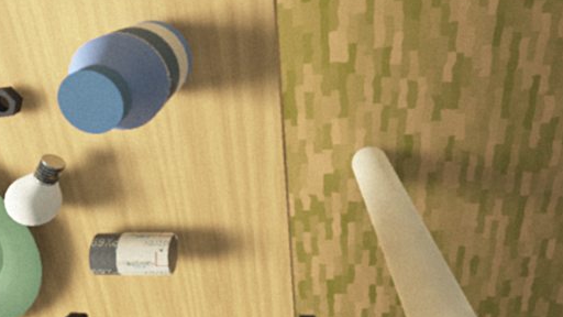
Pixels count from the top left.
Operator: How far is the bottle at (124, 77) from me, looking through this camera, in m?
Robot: 0.21
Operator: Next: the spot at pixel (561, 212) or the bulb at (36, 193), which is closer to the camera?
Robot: bulb at (36, 193)
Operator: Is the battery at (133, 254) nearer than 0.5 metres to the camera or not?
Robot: Yes
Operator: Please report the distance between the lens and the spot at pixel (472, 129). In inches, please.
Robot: 44
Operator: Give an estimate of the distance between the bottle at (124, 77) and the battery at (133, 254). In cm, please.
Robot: 17
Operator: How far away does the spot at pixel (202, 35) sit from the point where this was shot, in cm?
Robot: 30
